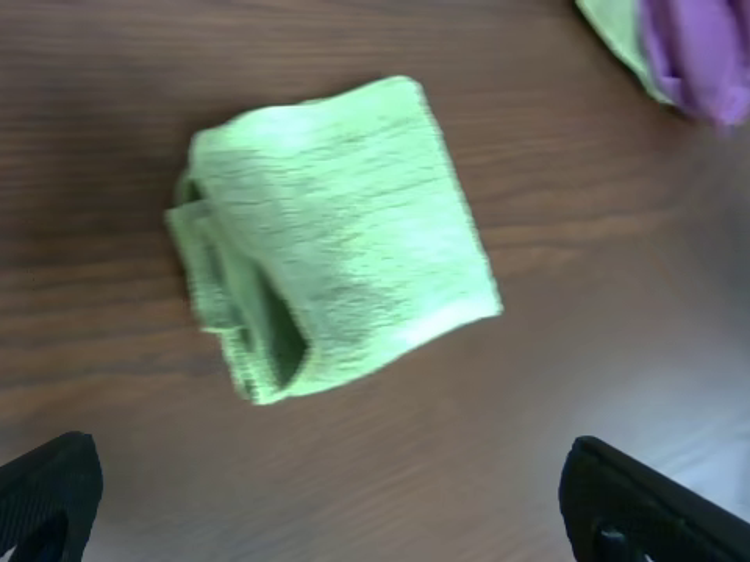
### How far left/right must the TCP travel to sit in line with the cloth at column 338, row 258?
right by 6 mm

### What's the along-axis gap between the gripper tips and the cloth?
136 mm

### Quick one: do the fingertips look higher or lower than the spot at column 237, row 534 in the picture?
higher

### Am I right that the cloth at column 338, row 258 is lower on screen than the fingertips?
no

